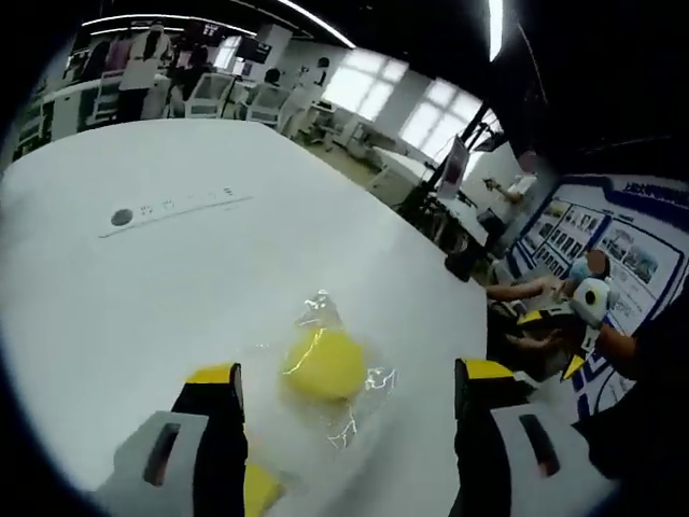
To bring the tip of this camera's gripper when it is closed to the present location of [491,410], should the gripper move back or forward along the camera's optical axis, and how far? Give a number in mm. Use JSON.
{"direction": "back", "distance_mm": 71}

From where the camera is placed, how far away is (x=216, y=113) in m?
1.844

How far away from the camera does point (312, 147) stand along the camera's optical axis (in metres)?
3.893

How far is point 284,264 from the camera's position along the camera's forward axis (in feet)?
1.049

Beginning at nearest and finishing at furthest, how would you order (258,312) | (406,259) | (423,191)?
1. (258,312)
2. (406,259)
3. (423,191)

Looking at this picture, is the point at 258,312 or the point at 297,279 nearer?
the point at 258,312

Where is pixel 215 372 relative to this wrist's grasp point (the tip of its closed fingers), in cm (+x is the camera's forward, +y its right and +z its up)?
(-4.6, -5.5, 0.1)

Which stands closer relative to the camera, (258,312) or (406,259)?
(258,312)

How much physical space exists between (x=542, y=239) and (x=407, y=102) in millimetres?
3652

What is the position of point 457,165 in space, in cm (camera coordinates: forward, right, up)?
(76.1, 42.1, 36.4)

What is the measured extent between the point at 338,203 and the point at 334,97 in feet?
16.908

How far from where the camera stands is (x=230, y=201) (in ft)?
1.184

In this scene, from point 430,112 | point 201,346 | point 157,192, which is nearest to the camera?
point 201,346

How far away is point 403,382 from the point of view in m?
0.260

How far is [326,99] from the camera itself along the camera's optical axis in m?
4.350

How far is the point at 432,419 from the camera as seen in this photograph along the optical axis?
23.1 cm

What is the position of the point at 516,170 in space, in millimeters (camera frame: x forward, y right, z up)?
(3257, 3217, 1695)

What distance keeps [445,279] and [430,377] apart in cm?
31.0

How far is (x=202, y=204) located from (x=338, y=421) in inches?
14.60

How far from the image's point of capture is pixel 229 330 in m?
0.208

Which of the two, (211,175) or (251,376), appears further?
(211,175)

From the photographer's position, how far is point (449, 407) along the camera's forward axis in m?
0.255

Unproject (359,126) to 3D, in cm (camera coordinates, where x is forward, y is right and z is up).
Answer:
(422.2, 22.4, 278.4)

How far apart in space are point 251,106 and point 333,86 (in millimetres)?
3188

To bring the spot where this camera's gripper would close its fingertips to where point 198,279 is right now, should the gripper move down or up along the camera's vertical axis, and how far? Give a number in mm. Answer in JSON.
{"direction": "up", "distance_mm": 27}

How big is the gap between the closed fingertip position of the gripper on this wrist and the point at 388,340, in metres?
0.202
